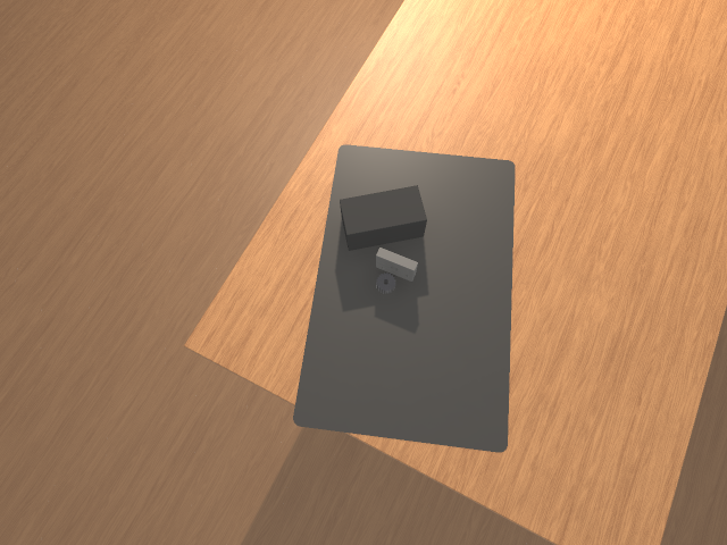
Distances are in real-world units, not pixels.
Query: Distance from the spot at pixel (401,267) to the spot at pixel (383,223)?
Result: 10 centimetres
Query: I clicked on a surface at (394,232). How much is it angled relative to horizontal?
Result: 89°
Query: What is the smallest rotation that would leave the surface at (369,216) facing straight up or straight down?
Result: 0°
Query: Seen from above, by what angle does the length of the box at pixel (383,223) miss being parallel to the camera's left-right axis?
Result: 11°
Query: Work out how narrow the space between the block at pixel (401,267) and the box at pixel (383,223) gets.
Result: 3 centimetres
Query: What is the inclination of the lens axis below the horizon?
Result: 69°
